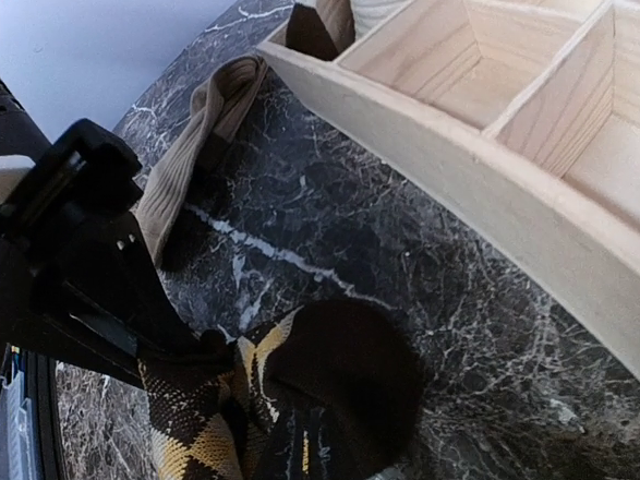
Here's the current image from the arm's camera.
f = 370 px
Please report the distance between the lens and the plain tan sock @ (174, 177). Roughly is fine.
22 centimeters
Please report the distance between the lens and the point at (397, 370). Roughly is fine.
12 centimeters
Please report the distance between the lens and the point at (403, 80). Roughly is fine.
15 centimeters
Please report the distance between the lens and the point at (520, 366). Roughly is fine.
10 centimeters
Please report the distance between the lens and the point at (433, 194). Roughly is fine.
14 centimeters
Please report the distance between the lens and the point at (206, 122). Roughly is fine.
23 centimeters
